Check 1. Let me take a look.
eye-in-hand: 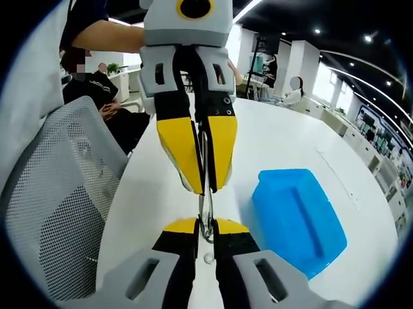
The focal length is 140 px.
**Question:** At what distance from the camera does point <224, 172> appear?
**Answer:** 0.083 m, roughly.

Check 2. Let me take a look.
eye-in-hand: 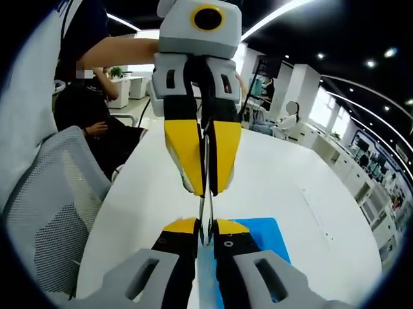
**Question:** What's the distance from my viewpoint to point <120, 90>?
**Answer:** 2.340 m, roughly.

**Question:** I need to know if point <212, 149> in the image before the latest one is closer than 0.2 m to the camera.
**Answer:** Yes.

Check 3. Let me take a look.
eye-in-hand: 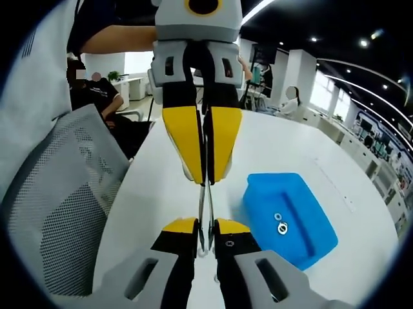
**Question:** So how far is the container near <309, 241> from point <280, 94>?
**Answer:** It comes to 4.749 m.

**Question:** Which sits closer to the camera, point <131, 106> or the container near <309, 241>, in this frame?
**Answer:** The container near <309, 241>.

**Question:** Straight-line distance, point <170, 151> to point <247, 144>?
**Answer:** Straight line: 0.234 m.

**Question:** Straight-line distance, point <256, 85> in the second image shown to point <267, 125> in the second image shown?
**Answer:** 0.779 m

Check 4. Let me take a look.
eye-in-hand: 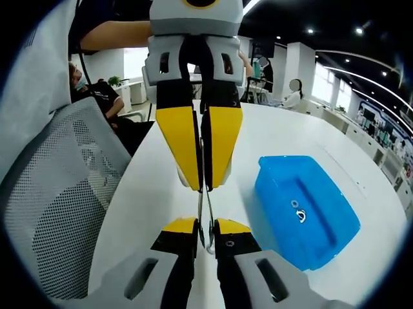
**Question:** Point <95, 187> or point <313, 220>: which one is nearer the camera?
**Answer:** Looks like point <313, 220>.

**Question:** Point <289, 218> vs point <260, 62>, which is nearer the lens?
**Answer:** The nearer one is point <289, 218>.

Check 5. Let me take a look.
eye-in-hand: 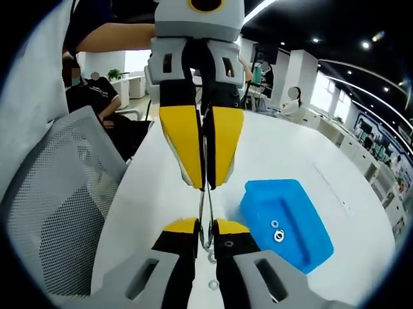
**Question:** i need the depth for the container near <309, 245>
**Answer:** Maybe 0.150 m.

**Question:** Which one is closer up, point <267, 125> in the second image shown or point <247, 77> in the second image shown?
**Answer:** I'd say point <267, 125> in the second image shown.

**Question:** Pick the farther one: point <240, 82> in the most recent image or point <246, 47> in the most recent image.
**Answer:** Point <246, 47> in the most recent image is deeper.

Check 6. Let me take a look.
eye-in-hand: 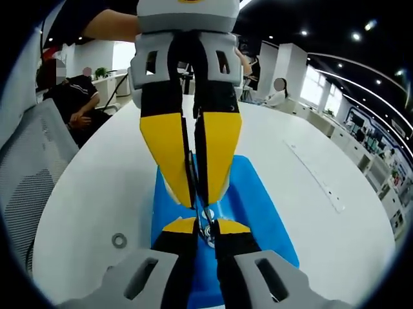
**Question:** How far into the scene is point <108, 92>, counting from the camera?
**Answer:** Point <108, 92> sits about 2.226 m away.

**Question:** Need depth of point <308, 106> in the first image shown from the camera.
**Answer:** It's about 2.665 m away.

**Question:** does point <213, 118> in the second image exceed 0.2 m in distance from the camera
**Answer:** No.

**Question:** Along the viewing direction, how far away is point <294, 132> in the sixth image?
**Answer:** Close to 0.517 m.

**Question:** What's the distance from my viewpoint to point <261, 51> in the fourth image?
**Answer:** It's about 1.359 m away.

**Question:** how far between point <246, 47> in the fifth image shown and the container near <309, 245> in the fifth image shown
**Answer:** That's roughly 4.639 m.

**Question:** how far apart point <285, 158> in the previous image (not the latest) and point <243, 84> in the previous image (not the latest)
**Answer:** Around 0.380 m, point to point.

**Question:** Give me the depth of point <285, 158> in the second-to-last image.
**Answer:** Roughly 0.390 m from the viewpoint.

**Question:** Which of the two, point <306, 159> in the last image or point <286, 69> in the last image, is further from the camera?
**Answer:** The more distant is point <286, 69> in the last image.

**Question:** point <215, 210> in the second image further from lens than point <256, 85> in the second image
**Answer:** No.

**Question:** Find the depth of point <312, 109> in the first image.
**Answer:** I'd estimate 2.363 m.

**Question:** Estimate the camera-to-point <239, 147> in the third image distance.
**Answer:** Depth: 0.391 m.

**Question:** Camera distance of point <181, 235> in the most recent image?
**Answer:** Somewhere near 0.075 m.

